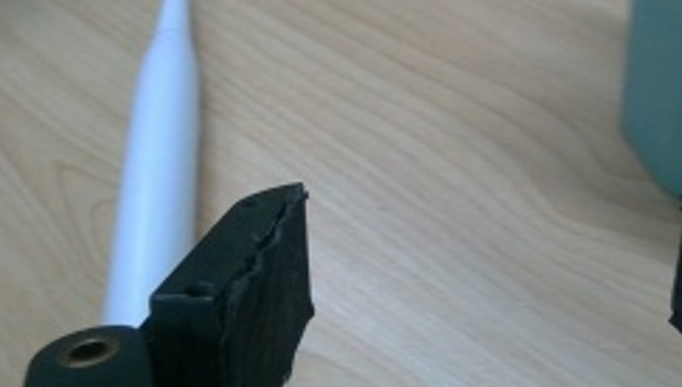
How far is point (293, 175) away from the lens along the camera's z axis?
0.772ft

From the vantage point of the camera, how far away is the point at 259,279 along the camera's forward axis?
78 millimetres

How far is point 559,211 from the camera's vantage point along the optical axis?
0.202m

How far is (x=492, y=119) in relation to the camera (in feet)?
0.756

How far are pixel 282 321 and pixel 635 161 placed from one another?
16.7 cm

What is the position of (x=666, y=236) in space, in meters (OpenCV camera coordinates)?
(0.108, 0.015, 0.188)

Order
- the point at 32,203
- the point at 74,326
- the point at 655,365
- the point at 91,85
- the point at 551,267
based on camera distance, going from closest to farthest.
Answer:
the point at 655,365 < the point at 551,267 < the point at 74,326 < the point at 32,203 < the point at 91,85

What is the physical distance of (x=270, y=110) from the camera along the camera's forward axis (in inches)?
10.08

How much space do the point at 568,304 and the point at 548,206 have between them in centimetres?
3.7

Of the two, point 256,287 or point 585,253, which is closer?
point 256,287

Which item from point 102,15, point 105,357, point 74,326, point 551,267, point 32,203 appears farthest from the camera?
point 102,15

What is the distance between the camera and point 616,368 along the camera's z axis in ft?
0.556

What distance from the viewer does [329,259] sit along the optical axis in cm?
21.1

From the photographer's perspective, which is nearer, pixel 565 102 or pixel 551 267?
pixel 551 267

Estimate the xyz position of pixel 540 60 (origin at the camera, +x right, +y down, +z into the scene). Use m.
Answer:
(0.083, -0.055, 0.242)

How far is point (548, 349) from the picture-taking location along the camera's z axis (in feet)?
0.581

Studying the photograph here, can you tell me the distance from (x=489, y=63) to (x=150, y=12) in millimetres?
166

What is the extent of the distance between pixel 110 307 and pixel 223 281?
0.142m

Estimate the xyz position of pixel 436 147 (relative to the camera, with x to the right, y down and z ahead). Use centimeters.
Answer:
(3.7, -1.8, 22.9)

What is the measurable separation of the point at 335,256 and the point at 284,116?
0.070 meters

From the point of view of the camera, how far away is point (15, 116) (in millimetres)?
284

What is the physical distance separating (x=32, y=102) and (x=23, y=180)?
4.4 cm

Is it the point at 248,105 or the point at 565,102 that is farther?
the point at 248,105
